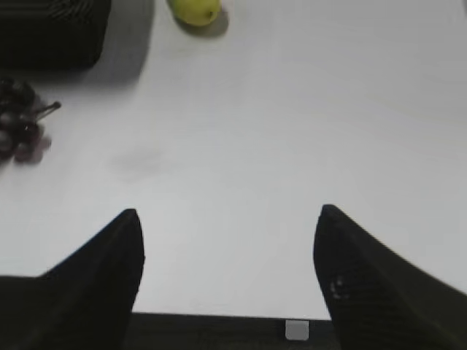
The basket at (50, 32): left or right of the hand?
left
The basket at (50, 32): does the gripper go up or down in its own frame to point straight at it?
Up
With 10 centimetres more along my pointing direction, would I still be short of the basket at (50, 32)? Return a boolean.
True
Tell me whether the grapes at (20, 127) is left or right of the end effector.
left
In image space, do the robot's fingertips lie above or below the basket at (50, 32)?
Below
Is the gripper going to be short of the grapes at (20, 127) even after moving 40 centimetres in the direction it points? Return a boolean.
False
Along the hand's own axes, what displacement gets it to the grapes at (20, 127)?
Left: 19.3 centimetres / down: 3.8 centimetres / forward: 22.7 centimetres
